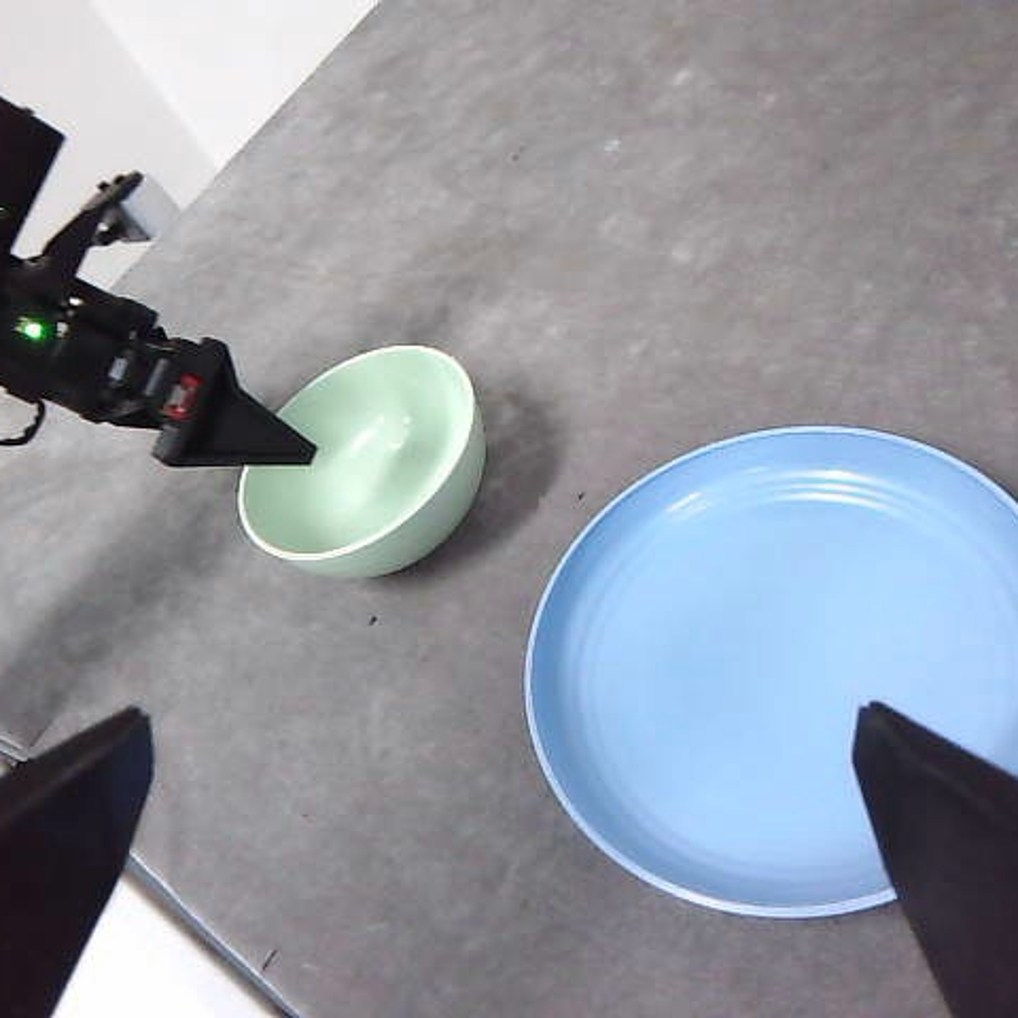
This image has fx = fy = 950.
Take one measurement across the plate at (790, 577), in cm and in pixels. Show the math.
Physical size ≈ 19.5 cm
Opposite edges: (584, 829), (1012, 499)
Size in the image = √((1012 − 584)² + (829 − 499)²) = 540 px
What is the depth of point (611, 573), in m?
0.415
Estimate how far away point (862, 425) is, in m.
0.425
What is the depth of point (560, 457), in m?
0.487
